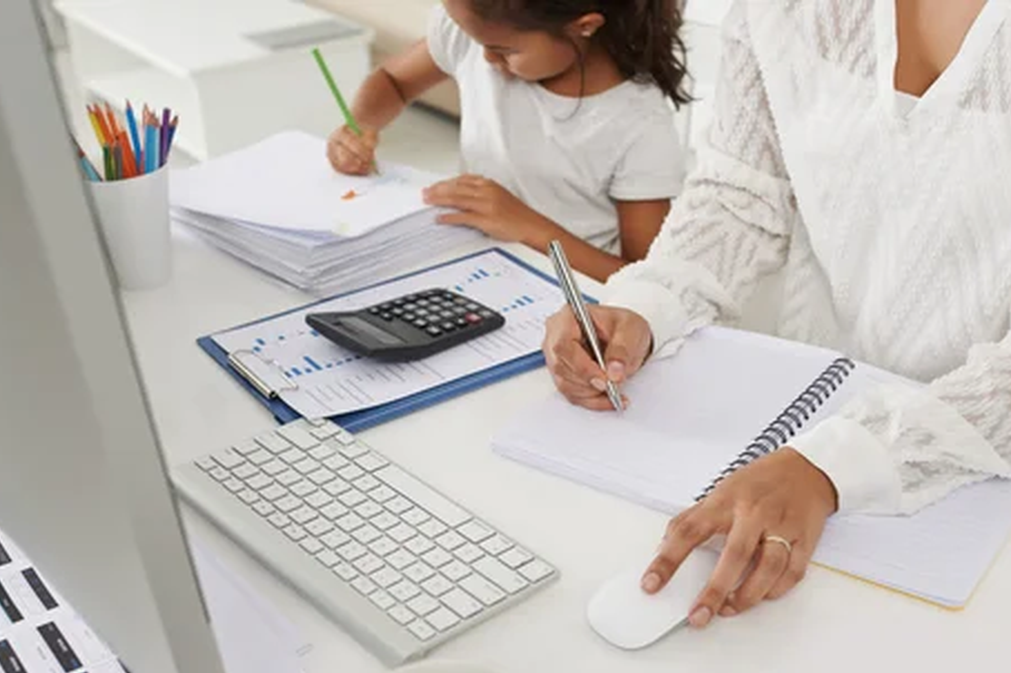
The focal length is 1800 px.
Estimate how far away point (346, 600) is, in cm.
111.2
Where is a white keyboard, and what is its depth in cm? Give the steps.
Location: (359, 538)
Edges: (194, 462), (511, 605)
Apparent size = √((511 - 194)² + (605 - 462)²) = 348 px
Physical size ≈ 22.5 cm
Depth = focal length · physical size / apparent size = 1800 · 22.5 / 348 = 116.4 cm
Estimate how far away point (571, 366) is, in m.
1.322
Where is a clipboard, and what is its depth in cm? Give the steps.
Location: (379, 413)
Edges: (237, 382), (593, 301)
Apparent size = √((593 - 237)² + (382 - 301)²) = 365 px
Physical size ≈ 27.1 cm
Depth = focal length · physical size / apparent size = 1800 · 27.1 / 365 = 133.6 cm
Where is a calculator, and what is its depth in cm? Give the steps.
Location: (408, 326)
Edges: (310, 326), (504, 317)
Apparent size = √((504 - 310)² + (326 - 317)²) = 194 px
Physical size ≈ 15.2 cm
Depth = focal length · physical size / apparent size = 1800 · 15.2 / 194 = 141.0 cm
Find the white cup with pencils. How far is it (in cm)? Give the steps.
Location: (132, 190)
Edges: (125, 103), (143, 288)
Apparent size = √((143 - 125)² + (288 - 103)²) = 186 px
Physical size ≈ 15.4 cm
Depth = focal length · physical size / apparent size = 1800 · 15.4 / 186 = 149.0 cm
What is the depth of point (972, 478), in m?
1.226
